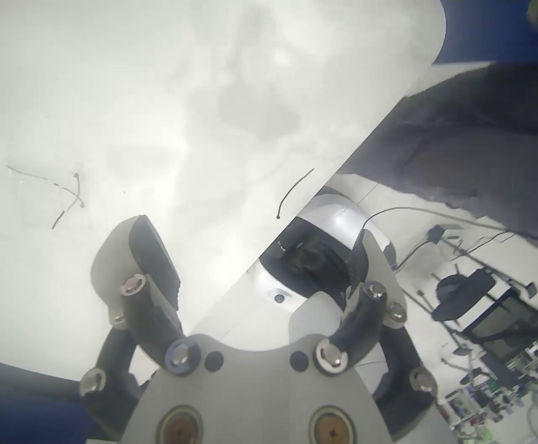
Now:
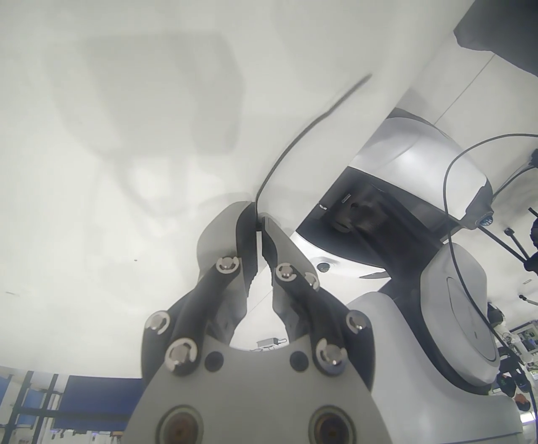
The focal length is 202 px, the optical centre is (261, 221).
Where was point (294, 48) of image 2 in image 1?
[305, 164]
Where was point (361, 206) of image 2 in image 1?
[309, 251]
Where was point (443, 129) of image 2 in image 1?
[365, 208]
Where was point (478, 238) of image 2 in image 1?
hidden
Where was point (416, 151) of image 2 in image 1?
[345, 216]
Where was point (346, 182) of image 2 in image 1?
[299, 232]
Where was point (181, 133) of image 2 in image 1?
[269, 177]
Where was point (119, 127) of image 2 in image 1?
[253, 171]
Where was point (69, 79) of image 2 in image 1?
[248, 156]
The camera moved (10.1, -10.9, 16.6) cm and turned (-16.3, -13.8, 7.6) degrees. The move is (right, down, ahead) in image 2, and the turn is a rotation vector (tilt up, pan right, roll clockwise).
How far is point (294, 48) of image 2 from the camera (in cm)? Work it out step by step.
In image 1: (305, 164)
Lens distortion: too large to triangulate
Depth ≈ 7.0 cm
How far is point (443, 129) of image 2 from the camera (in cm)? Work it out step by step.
In image 1: (365, 208)
Lens distortion: too large to triangulate
Depth ≈ 78.6 cm
